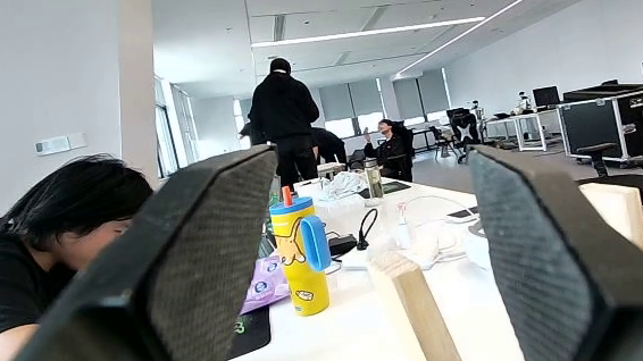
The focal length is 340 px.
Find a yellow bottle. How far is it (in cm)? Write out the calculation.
Pixel: (303, 249)
Edges: (291, 200), (318, 311)
Span in the image = √((318 − 291)² + (311 − 200)²) = 114 px
Real span ≈ 21.2 cm
Distance = focal length × real span / span in the image = 340 × 21.2 / 114 = 63.2 cm
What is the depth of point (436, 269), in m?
0.713
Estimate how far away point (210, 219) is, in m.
0.068
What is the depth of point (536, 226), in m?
0.064
